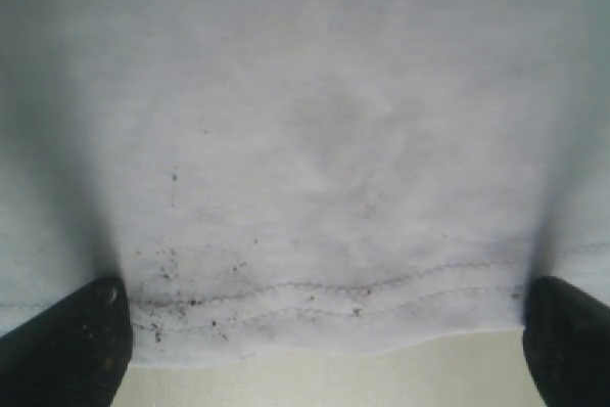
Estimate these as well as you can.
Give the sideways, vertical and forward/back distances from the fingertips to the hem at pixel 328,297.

Left: 0.1 centimeters, up: 0.5 centimeters and forward: 0.2 centimeters.

